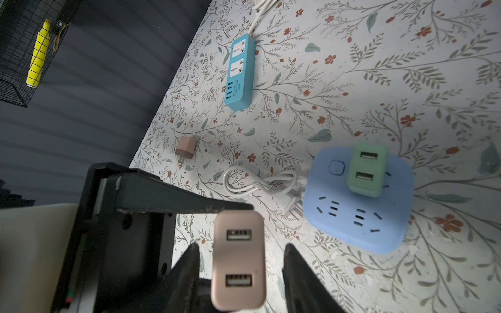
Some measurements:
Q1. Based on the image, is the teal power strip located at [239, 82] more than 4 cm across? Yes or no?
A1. Yes

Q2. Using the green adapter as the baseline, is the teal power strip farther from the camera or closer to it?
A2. Farther

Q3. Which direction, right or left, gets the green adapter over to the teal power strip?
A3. Left

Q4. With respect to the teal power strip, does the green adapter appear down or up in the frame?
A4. Down

